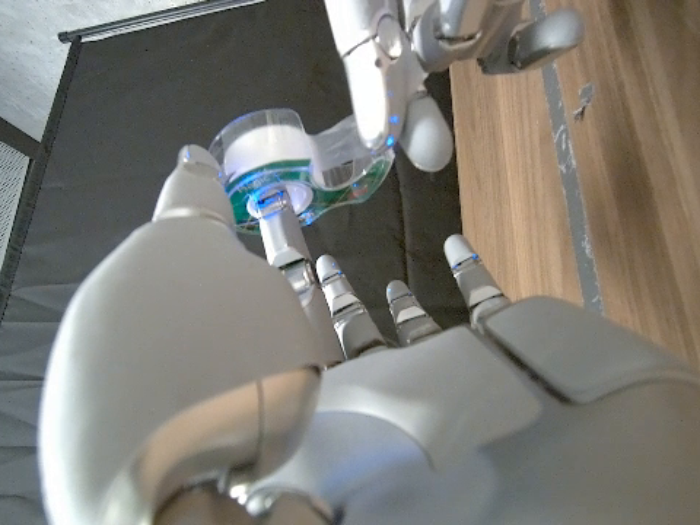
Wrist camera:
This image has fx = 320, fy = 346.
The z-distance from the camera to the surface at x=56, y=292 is 559 millimetres.
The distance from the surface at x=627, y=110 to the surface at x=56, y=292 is 802 millimetres.
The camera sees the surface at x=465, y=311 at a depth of 529 millimetres.
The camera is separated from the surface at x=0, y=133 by 1063 millimetres.
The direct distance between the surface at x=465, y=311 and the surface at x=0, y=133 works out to 1601 millimetres.
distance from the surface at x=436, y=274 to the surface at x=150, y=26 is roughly 864 millimetres
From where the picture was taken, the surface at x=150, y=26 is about 768 millimetres away.
